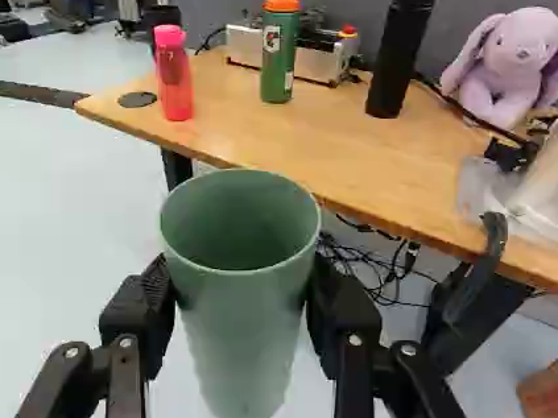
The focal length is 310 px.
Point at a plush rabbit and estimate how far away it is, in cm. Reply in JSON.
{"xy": [516, 67], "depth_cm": 54.6}
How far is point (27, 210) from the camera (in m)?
1.421
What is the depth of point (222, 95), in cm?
75.0
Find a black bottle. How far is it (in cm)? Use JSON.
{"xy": [403, 40], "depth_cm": 55.9}
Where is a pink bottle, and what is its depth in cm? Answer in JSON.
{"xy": [176, 73], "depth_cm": 59.2}
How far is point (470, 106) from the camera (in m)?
0.627
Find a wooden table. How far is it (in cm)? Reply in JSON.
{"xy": [358, 158], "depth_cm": 54.3}
